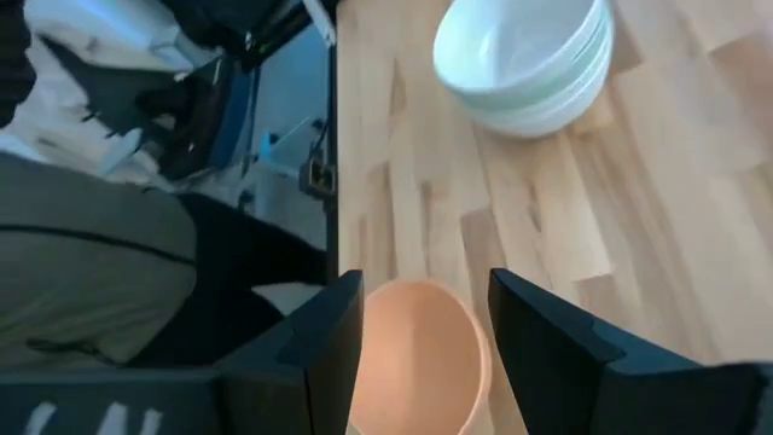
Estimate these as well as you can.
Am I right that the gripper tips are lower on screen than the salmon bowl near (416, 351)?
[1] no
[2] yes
1
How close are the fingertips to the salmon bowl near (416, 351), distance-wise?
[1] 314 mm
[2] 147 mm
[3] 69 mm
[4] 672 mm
1
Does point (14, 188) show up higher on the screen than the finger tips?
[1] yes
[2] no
1
